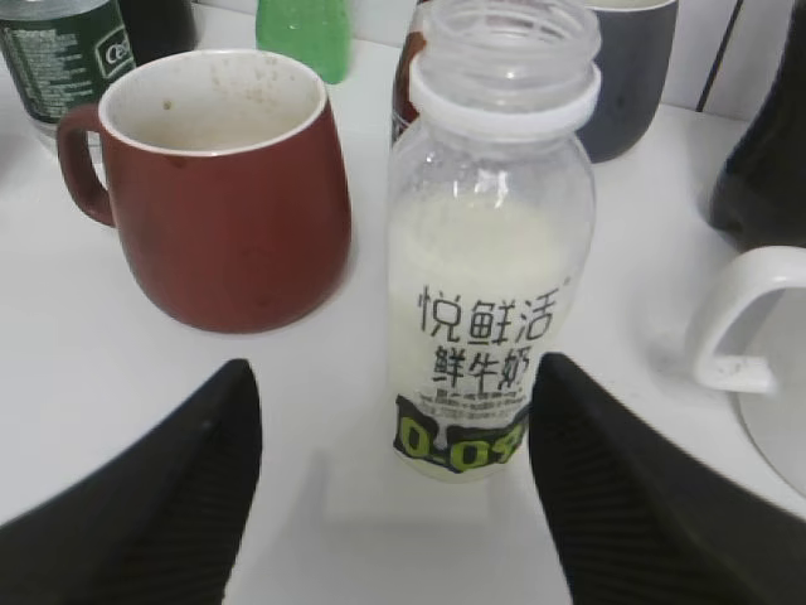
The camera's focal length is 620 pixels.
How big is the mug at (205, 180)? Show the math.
Physical size ≈ 10.9 cm
Endpoints: (178, 54), (239, 333)
Apparent size = √((239 - 178)² + (333 - 54)²) = 286 px
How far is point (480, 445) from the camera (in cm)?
18.2
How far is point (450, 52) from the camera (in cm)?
12.0
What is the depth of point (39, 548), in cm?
6.6
